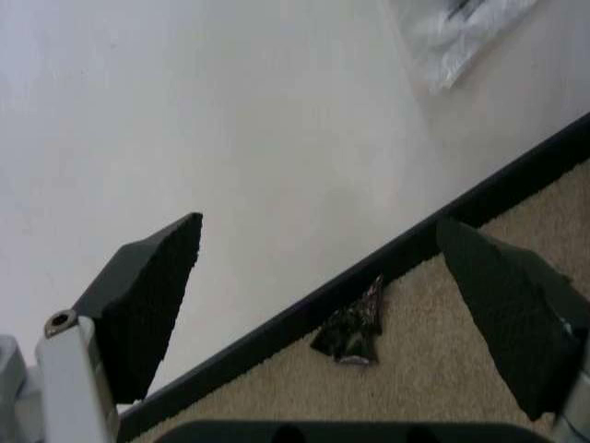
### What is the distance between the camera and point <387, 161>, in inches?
Roughly 15.2 in from the viewpoint.

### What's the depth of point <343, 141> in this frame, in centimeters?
Depth: 36.9 cm.

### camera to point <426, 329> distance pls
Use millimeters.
Roughly 390 mm.

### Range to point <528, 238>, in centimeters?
Approximately 38.7 cm.

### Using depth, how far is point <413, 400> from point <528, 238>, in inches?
~8.7 in

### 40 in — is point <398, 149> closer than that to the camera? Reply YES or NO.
YES.

